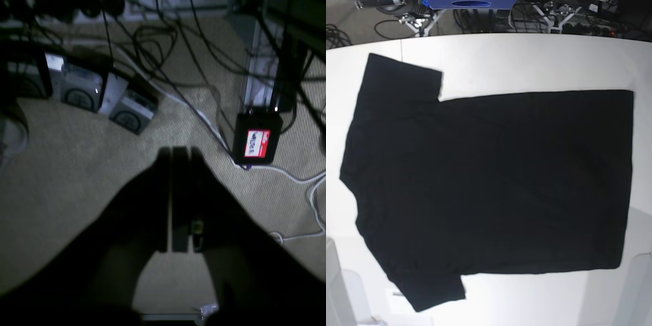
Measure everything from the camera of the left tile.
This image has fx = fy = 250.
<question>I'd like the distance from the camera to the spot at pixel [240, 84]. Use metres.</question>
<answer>0.623 m</answer>
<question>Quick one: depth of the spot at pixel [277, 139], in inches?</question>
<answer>24.0 in</answer>
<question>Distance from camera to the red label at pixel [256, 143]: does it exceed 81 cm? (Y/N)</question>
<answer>N</answer>
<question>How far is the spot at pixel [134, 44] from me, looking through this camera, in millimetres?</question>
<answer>594 mm</answer>
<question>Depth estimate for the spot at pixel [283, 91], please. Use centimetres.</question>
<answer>56.4 cm</answer>
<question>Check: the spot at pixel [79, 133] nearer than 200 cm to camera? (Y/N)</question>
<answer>Y</answer>
